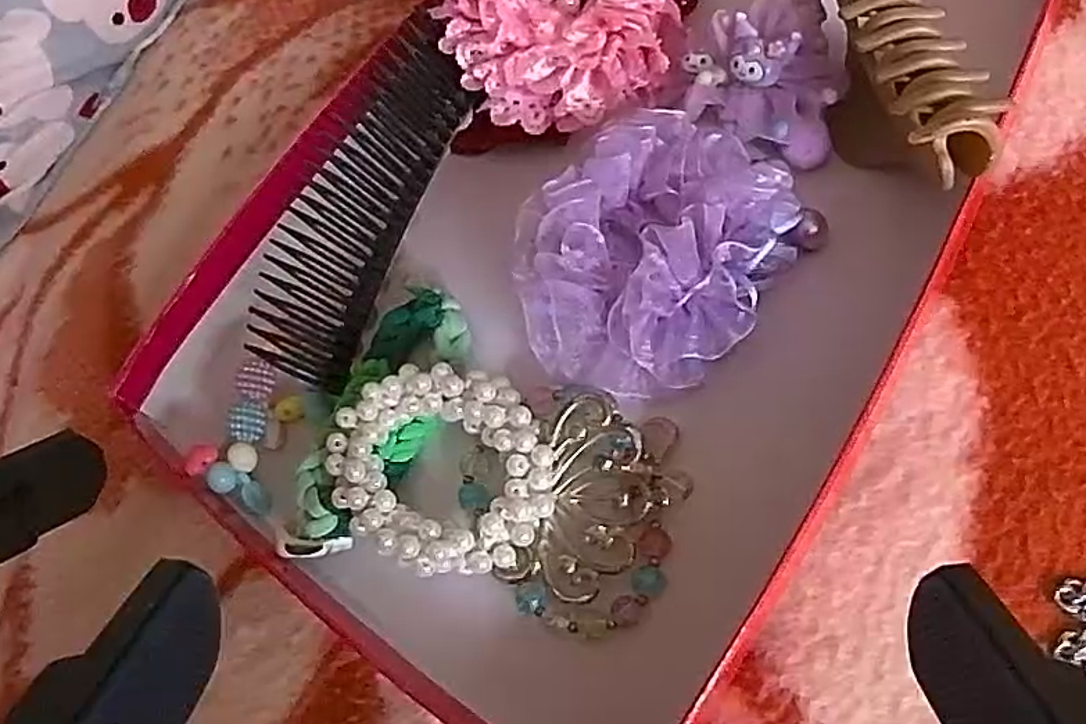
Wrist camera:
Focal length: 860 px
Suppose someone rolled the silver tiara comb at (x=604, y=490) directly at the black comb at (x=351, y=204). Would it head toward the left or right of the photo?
left
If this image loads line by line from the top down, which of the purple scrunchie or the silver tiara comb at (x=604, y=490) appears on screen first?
the purple scrunchie
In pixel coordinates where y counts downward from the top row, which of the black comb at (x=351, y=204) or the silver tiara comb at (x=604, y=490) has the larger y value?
the silver tiara comb
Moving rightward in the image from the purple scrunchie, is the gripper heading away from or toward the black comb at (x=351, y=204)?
away from
